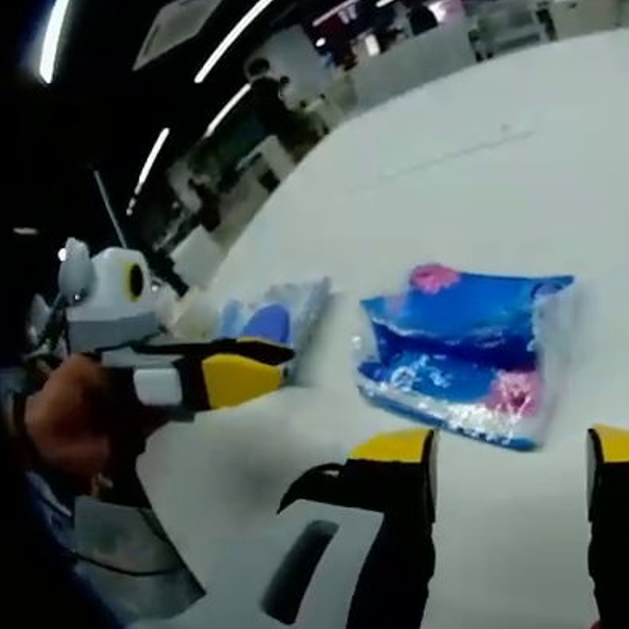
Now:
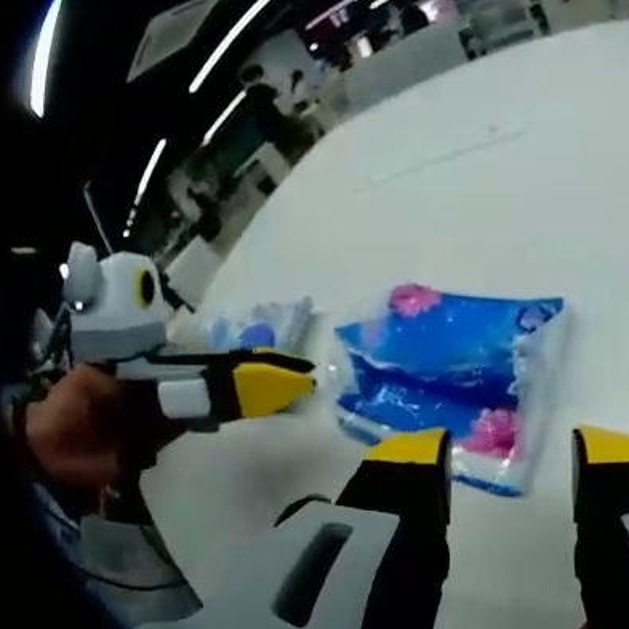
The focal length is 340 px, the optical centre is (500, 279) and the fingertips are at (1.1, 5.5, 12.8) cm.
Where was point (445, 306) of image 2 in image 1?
[464, 283]
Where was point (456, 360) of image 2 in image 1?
[479, 324]
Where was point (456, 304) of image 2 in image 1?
[474, 282]
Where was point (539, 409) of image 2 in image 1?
[555, 361]
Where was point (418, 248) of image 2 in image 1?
[435, 235]
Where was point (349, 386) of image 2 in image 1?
[371, 355]
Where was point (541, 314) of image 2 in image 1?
[554, 288]
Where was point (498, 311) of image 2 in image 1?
[514, 287]
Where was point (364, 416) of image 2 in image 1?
[383, 383]
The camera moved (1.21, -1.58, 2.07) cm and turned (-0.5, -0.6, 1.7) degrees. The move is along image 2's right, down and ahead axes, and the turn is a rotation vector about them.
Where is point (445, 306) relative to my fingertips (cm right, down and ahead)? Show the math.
Match in image 1: (464, 283)
Lens distortion: small
Corrected for the turn = (464, 283) rotated by (0.5, 0.6, -1.7) degrees = (468, 281)
Disparity in y = 281 - 306 = -25 px
Pixels from centre = 281 - 279 = 2 px
Depth = (focal length * move down - pixels from centre * move ahead) / disparity = (340 * (-1.58) - 2 * 2.07) / (-25) = (-537.2 - 4.14) / (-25) = -541.34 / (-25) = 21.7 cm
Right of the camera = (x - centre x) * depth / focal length = (445 - 500) * 21.7 / 340 = -3.5 cm
Down from the camera = (y - centre y) * depth / focal length = (306 - 279) * 21.7 / 340 = 1.7 cm
From the fingertips = (right, down, depth) - fingertips = (-3.5, 1.7, 21.7) - (1.1, 5.5, 12.8) = (-4.6, -3.8, 8.9) cm
Between the fingers? no
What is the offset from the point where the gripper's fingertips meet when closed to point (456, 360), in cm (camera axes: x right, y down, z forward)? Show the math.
Match in image 1: (479, 324)
Lens distortion: small
Corrected for the turn = (479, 324) rotated by (0.5, 0.6, -1.7) degrees = (484, 322)
Disparity in y = 322 - 360 = -38 px
Pixels from centre = 322 - 279 = 43 px
Depth = (focal length * move down - pixels from centre * move ahead) / disparity = (340 * (-1.58) - 43 * 2.07) / (-38) = (-537.2 - 89.01) / (-38) = -626.21 / (-38) = 16.5 cm
Right of the camera = (x - centre x) * depth / focal length = (456 - 500) * 16.5 / 340 = -2.1 cm
Down from the camera = (y - centre y) * depth / focal length = (360 - 279) * 16.5 / 340 = 3.9 cm
From the fingertips = (right, down, depth) - fingertips = (-2.1, 3.9, 16.5) - (1.1, 5.5, 12.8) = (-3.2, -1.6, 3.7) cm
Between the fingers? no
